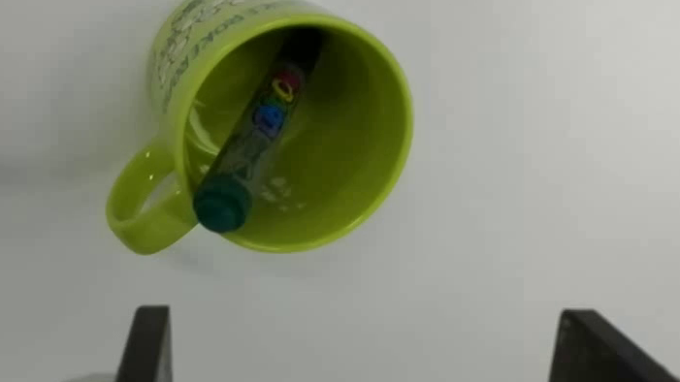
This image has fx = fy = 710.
Which is farther away in this picture, the cup near (355, 130) or the surface at (615, 21)? Answer: the surface at (615, 21)
the depth at the marker near (252, 135) (inches)? Answer: 10.0 inches
From where the camera sits, does the surface at (648, 264) lie nearer than the surface at (304, 291)? Yes or no? Answer: no
Could you work out the distance between the cup near (355, 130) and the marker near (252, 135) (inches)? Answer: 1.8 inches
